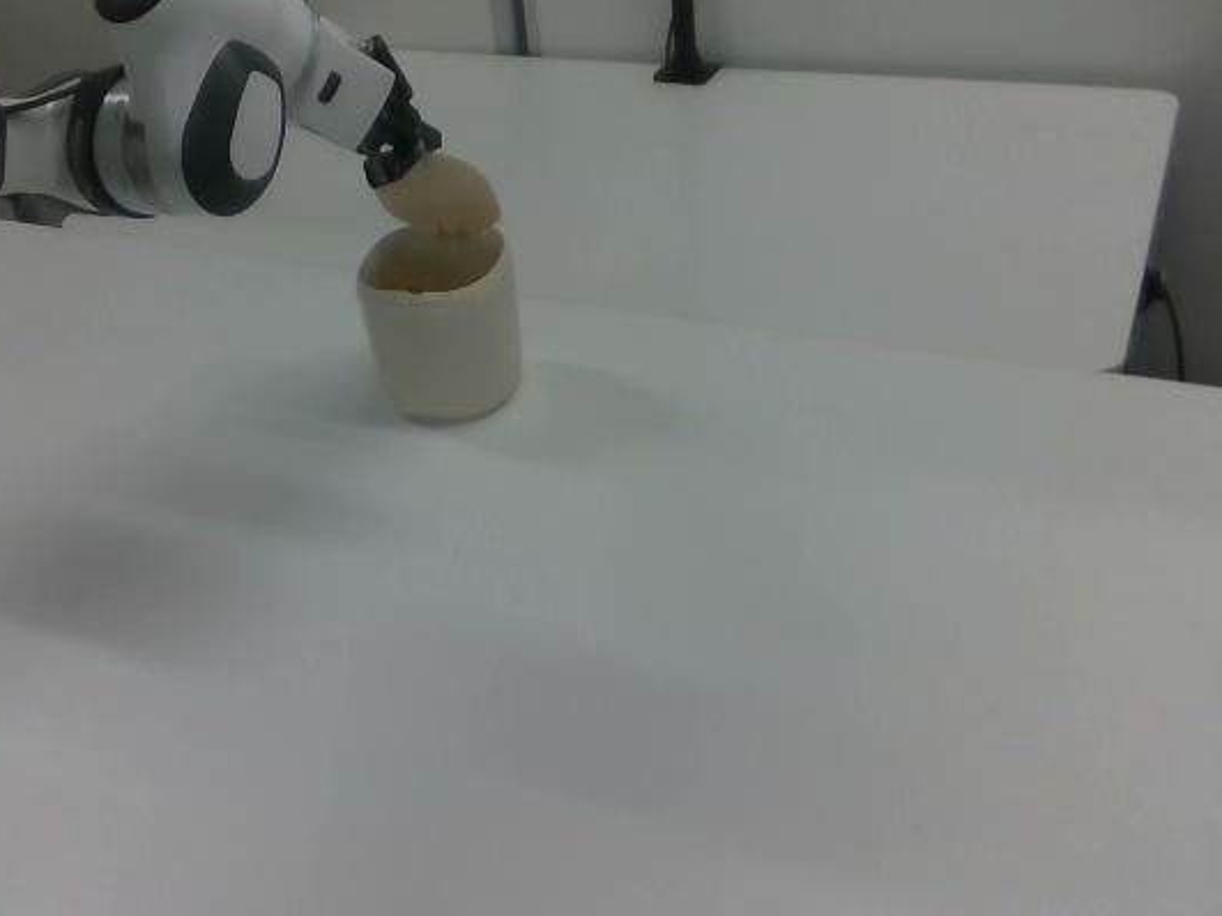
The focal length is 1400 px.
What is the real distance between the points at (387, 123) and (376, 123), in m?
0.011
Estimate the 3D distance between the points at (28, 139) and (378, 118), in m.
0.282
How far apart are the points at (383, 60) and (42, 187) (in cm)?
31.2
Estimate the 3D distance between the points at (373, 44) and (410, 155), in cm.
9.3
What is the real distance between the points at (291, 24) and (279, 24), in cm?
1.4
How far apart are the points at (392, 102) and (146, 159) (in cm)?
27.3
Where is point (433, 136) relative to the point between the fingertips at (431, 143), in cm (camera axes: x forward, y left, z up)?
-1.8, -0.3, 0.3
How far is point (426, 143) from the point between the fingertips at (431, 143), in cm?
2.3
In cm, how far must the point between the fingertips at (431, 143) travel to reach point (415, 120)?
4.6
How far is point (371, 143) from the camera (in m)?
1.081
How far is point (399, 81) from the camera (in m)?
1.140
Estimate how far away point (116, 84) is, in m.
0.932
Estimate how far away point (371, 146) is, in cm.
108.2
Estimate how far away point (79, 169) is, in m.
0.933
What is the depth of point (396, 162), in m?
1.101
